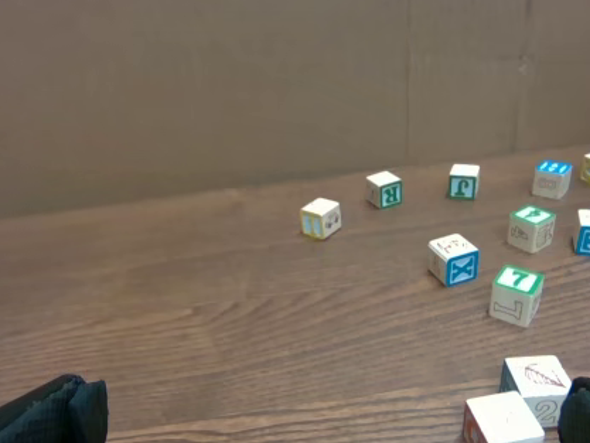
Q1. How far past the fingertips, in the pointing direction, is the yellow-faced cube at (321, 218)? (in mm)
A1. 355 millimetres.

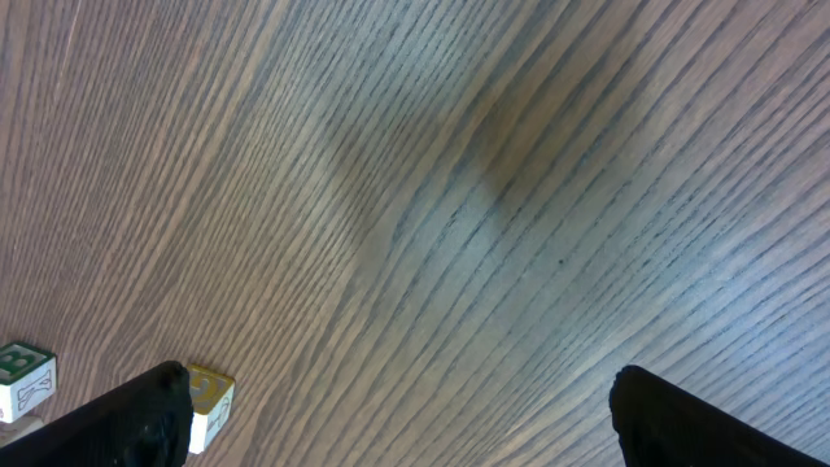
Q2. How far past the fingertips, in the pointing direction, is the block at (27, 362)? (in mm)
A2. 127 millimetres.

